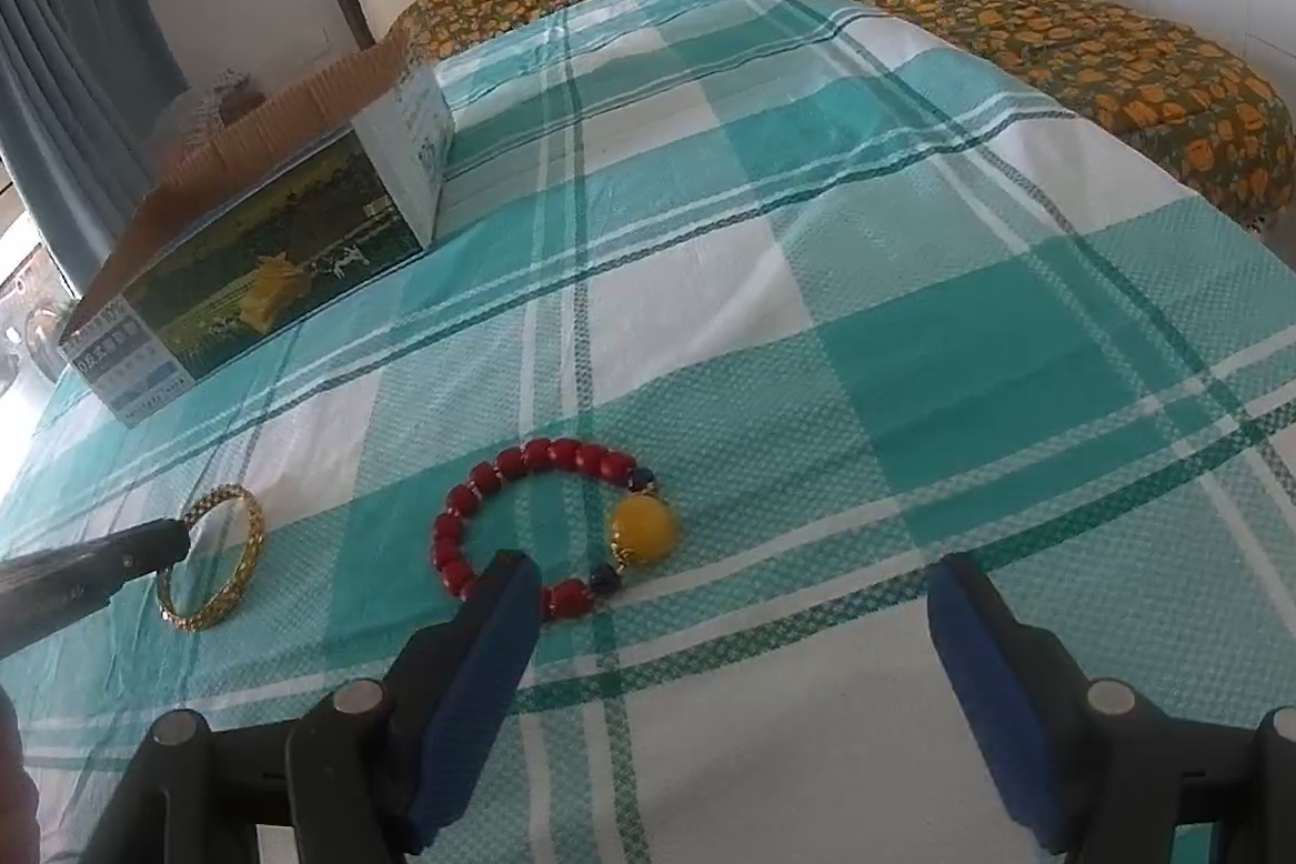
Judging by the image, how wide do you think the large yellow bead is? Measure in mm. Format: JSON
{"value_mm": 17}
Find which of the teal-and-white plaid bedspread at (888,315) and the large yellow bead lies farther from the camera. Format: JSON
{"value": "teal-and-white plaid bedspread"}
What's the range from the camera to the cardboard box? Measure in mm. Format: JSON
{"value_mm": 290}
